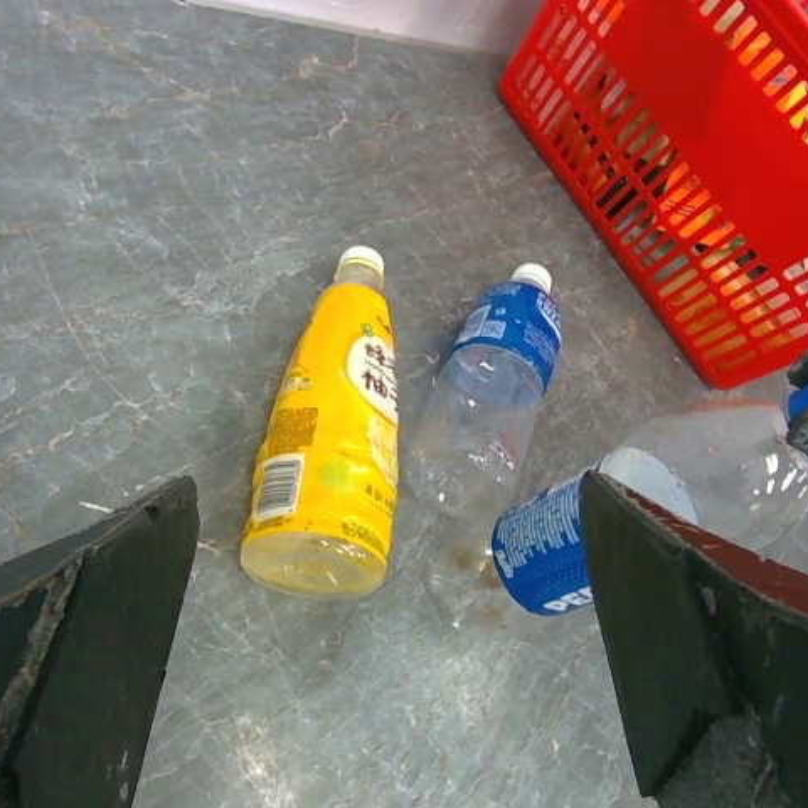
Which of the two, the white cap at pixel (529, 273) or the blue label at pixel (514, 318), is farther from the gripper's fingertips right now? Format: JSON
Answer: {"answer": "white cap"}
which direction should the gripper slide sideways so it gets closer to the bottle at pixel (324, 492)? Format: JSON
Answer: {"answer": "left"}
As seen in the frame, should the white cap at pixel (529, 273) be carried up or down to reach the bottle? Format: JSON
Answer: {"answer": "down"}
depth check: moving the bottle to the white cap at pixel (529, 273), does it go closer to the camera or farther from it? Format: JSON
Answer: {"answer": "farther"}
